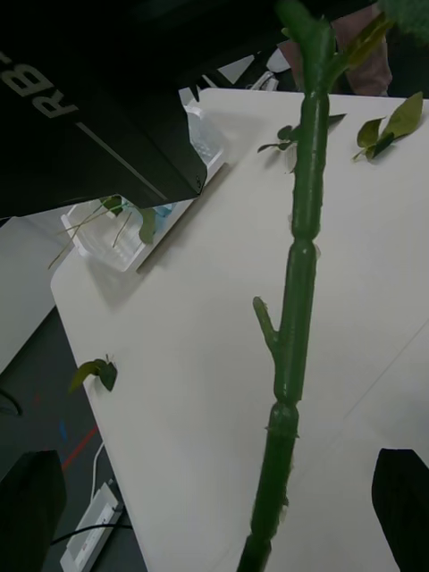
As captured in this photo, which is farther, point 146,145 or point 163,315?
point 163,315

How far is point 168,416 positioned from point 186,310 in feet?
0.58

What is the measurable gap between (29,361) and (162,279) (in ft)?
7.58

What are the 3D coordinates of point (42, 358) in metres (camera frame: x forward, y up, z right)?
(2.479, -0.509, -1.188)

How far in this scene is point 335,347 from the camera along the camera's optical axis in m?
0.42

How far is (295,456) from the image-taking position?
388 millimetres

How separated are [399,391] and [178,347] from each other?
13.11 inches

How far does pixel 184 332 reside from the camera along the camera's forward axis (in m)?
0.59

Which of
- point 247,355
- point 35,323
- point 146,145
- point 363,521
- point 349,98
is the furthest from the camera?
point 35,323

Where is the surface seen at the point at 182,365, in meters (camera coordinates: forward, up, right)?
(0.556, -0.124, -0.043)

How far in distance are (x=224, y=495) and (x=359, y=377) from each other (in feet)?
0.69

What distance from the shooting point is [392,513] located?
102mm

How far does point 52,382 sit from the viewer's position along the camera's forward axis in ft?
7.42

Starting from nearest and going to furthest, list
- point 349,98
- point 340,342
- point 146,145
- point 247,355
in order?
point 146,145, point 340,342, point 247,355, point 349,98

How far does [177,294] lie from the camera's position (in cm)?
64.6

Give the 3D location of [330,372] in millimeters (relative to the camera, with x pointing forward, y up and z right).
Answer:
(407, -99, 140)

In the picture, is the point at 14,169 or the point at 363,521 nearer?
the point at 14,169

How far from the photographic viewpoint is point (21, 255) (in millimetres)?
2330

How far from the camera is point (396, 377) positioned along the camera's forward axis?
0.36 m

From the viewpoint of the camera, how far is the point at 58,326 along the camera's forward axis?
2547 millimetres

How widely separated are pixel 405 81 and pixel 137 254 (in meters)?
1.60

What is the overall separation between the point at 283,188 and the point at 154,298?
31.3cm

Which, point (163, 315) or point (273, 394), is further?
point (163, 315)
